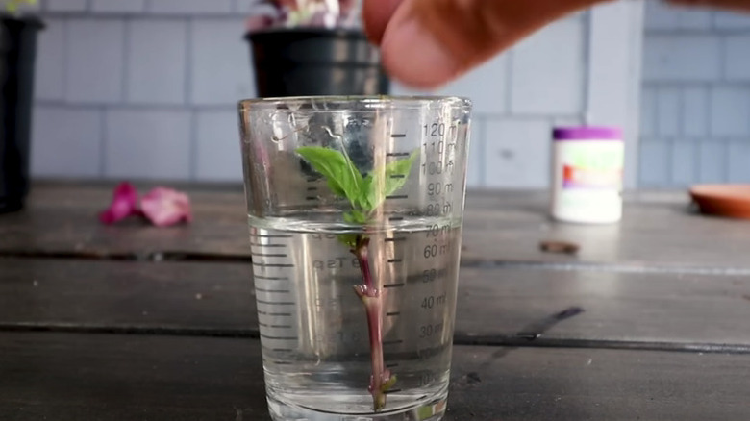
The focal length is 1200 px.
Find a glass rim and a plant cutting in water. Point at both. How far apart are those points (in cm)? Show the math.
Glass rim: at (359, 101), depth ≈ 37.9 cm
Plant cutting in water: at (361, 241), depth ≈ 38.4 cm
Difference across the image ≈ 4.4 cm
Depth difference = 38.4 − 37.9 = 0.5 cm
Straight-line distance = √(difference across the image² + depth difference²) = √(4.4² + 0.5²) = 4.4 cm
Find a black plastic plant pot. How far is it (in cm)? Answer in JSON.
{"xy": [316, 62], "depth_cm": 90.7}
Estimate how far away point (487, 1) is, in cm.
34.3
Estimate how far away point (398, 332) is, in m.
0.387
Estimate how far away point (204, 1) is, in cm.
123.1
